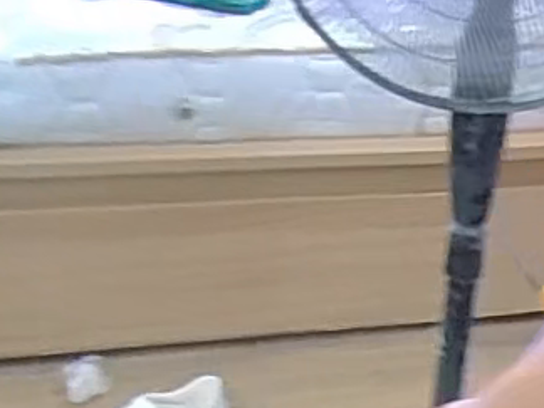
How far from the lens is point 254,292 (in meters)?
1.653

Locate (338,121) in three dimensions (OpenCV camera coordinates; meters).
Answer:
(0.111, -0.138, 1.575)

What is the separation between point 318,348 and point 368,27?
873mm

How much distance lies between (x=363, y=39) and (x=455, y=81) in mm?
99

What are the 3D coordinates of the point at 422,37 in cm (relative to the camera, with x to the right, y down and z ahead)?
(14.4, -15.9, 89.3)

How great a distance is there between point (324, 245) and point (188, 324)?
10.74 inches

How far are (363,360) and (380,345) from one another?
48 mm

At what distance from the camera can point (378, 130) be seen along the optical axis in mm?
1588

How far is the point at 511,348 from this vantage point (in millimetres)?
1724

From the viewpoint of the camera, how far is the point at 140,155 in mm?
1527

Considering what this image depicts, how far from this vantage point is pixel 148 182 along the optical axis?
1.534 metres

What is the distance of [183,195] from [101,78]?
23.0cm

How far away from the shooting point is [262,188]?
157.3cm

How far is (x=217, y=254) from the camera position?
161.5 centimetres

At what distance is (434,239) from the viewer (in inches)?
65.32

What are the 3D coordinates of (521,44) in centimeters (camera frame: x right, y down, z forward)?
(22.9, -14.7, 85.0)

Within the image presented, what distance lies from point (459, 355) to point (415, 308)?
0.636 metres

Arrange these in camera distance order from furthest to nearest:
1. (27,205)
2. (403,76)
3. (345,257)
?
(345,257) > (27,205) > (403,76)

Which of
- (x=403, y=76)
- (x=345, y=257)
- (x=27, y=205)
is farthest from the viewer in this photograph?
(x=345, y=257)

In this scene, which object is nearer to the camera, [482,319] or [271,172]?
[271,172]

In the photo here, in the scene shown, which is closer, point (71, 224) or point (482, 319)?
point (71, 224)

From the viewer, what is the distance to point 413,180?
1.604 m

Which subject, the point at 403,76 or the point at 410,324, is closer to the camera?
the point at 403,76
